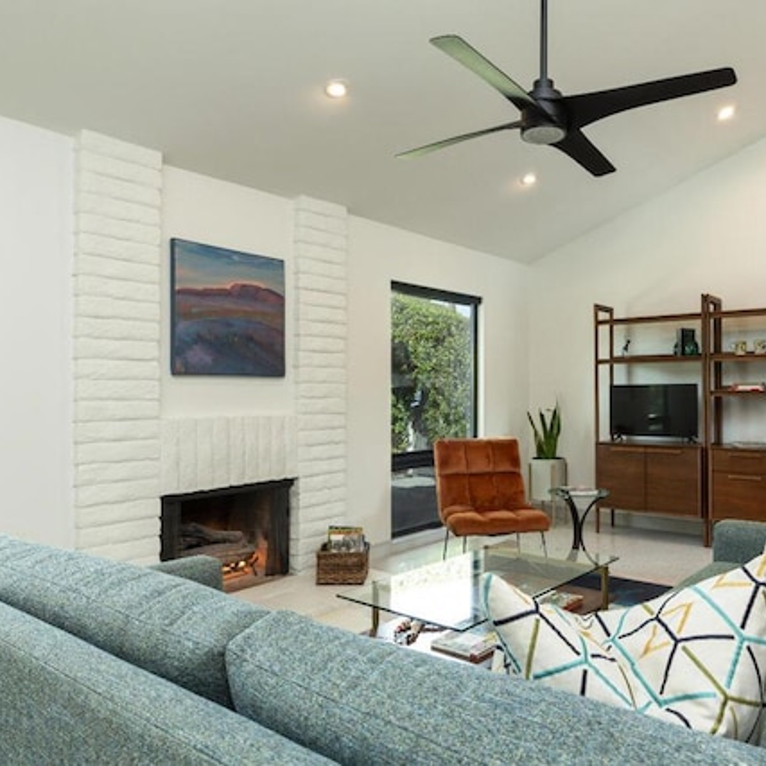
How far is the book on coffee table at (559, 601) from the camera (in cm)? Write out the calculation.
Opposite edges: (540, 598), (583, 604)
True size: about 19.2 cm
Size in the image = sqrt((583 - 540)^2 + (604 - 598)^2) = 43 px
Focal length: about 640 px
Distance from the camera = focal length * true size / size in the image = 640 * 19.2 / 43 = 285.8 cm
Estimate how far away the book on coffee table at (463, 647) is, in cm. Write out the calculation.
Opposite edges: (430, 643), (495, 649)
True size: about 22.4 cm
Size in the image = sqrt((495 - 430)^2 + (649 - 643)^2) = 65 px
Distance from the camera = focal length * true size / size in the image = 640 * 22.4 / 65 = 220.6 cm
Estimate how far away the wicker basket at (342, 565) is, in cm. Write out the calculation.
Opposite edges: (315, 564), (369, 564)
True size: about 33.1 cm
Size in the image = 369 - 315 = 54 px
Distance from the camera = focal length * true size / size in the image = 640 * 33.1 / 54 = 392.3 cm
